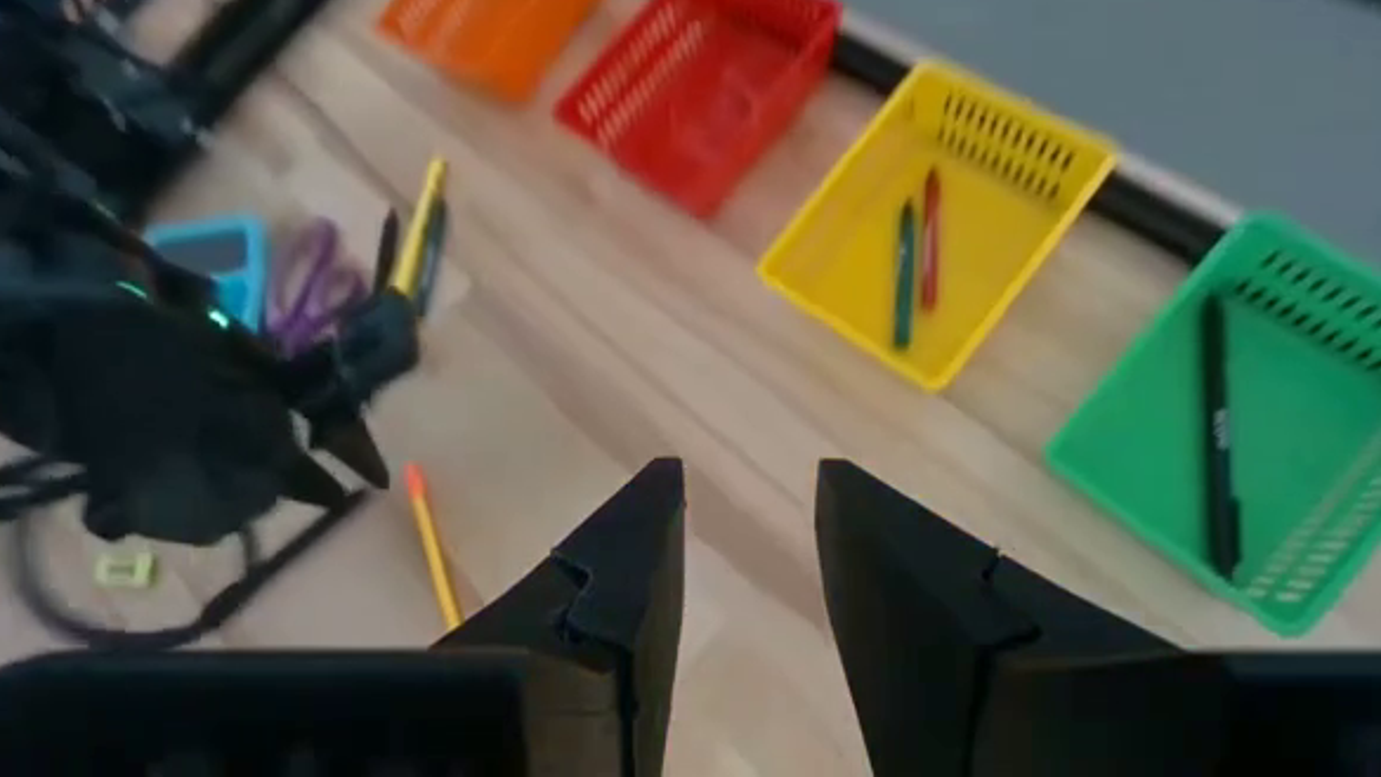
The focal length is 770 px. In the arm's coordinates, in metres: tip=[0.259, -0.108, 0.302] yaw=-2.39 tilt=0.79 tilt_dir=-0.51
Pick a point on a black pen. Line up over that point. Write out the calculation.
Black pen: pixel (1214, 438)
Going straight down, the gripper lands at: (885, 614)
Error right in the image ≈ 0.162 m
Error up in the image ≈ 0.078 m
Image right, in the arm's axes = (cos(yaw), sin(yaw)) = (cos(-2.39), sin(-2.39)) = (-0.731, -0.683)
Image up, in the arm's axes = (-sin(yaw), cos(yaw)) = (0.683, -0.731)
Move = error right · image right + error up · image up = 0.162 · (-0.731, -0.683) + 0.078 · (0.683, -0.731) = (-0.065, -0.168) m
New position = tip + move = (0.259, -0.108) + (-0.065, -0.168) = (0.194, -0.276) m
Distance to move = √((-0.065)² + (-0.168)²) = 0.180 m
Already lined up (within 0.02 m)? 0.180 ≥ 0.02, so no
